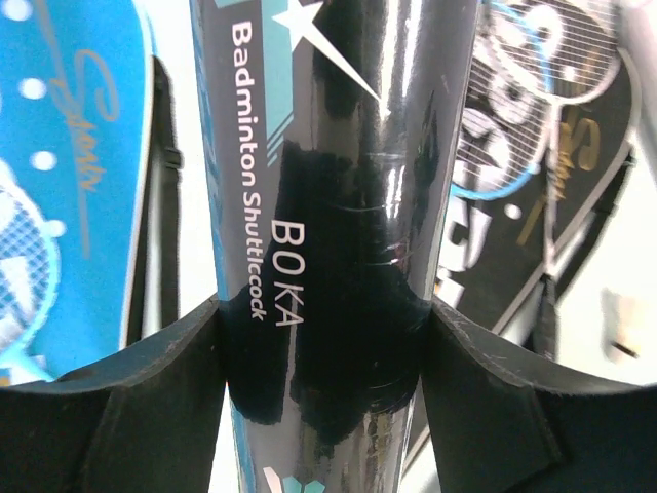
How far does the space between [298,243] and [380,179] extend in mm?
24

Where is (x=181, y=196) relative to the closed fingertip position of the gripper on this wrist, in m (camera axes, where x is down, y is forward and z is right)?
(-0.069, 0.242, -0.146)

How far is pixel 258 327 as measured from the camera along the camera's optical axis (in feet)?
0.343

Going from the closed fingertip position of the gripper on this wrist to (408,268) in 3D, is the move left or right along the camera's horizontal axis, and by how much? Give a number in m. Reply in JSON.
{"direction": "right", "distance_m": 0.021}

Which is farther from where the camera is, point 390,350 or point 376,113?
point 390,350

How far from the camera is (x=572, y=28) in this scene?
49.8cm

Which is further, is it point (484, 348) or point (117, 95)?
point (117, 95)

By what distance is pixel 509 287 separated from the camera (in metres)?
0.456

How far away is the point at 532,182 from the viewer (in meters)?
0.472

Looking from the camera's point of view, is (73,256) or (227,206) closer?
(227,206)

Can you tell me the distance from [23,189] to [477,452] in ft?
1.363

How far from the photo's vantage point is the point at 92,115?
36.4 cm

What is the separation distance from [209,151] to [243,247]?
0.082ft

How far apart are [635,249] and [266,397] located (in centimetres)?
57.7

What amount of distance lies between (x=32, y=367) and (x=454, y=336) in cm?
38.2

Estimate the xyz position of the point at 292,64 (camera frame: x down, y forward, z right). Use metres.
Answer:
(-0.038, 0.081, -0.008)

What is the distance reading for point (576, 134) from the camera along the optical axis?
0.489m

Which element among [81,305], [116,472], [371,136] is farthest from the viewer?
[81,305]

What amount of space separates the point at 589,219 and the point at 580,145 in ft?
0.301

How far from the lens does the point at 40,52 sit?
1.172 feet

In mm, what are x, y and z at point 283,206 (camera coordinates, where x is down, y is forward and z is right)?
(-10, 91, -11)

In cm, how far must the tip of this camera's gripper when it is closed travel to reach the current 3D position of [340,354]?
4.9

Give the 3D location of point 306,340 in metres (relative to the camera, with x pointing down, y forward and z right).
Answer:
(0.023, 0.100, -0.006)

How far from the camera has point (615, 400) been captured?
0.044m

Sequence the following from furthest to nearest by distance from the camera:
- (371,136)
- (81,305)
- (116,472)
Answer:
(81,305) → (371,136) → (116,472)

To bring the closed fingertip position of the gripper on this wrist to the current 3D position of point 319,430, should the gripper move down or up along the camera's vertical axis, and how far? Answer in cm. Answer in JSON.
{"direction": "down", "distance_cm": 3.2}

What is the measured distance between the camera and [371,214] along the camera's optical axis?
92 mm
